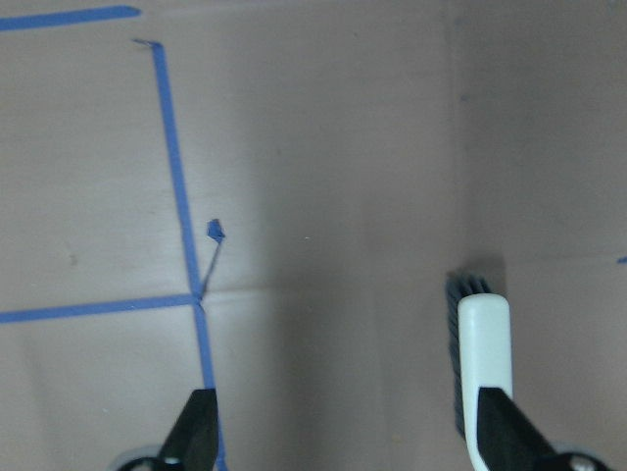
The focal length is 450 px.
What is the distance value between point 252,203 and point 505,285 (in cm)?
23.5

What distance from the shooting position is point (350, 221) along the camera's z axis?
39.5cm

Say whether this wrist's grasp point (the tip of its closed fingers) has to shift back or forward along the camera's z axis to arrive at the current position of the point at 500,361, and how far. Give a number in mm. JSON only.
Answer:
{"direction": "forward", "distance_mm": 198}

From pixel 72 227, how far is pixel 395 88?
0.30 metres

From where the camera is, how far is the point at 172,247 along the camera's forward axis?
15.61 inches

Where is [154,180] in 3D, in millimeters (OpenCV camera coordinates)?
(-138, -49, 388)

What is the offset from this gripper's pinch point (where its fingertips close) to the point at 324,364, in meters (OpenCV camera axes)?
(-0.004, 0.059, 0.255)

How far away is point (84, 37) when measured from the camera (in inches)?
14.54

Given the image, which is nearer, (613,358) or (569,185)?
(569,185)

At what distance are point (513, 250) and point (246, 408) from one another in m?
0.28

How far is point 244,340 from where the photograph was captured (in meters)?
0.41

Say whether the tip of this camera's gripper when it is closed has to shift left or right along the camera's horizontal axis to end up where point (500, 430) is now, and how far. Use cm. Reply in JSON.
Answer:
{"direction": "right", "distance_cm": 3.9}

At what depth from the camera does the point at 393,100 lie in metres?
0.38

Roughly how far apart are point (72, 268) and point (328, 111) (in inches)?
10.26

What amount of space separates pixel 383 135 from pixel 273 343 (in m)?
0.21

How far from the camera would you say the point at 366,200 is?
393mm

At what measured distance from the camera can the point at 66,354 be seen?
1.344ft

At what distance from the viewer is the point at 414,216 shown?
1.297 ft

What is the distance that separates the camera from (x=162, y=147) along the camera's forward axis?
1.258ft

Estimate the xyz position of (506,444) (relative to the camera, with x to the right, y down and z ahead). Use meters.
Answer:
(0.052, 0.056, 0.124)

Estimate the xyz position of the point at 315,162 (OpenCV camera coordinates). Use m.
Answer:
(0.000, -0.064, 0.387)

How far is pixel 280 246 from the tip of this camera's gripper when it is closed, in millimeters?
246

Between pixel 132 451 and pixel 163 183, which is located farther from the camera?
pixel 132 451
